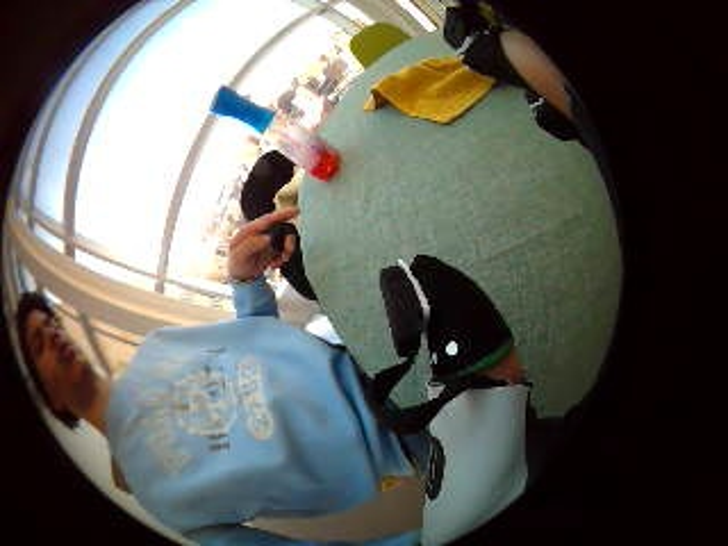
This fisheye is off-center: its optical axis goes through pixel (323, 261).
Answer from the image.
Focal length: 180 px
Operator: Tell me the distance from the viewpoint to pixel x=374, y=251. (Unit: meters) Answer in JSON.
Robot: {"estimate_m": 0.196}
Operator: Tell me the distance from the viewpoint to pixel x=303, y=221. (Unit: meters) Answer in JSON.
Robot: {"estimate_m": 0.366}
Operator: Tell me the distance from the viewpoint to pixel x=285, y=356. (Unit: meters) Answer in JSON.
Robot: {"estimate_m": 0.254}
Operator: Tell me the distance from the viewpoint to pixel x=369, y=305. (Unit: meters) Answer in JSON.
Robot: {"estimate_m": 0.178}
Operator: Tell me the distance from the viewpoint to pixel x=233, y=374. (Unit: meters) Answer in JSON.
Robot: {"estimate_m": 0.232}
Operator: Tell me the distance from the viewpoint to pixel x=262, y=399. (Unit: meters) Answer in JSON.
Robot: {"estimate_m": 0.192}
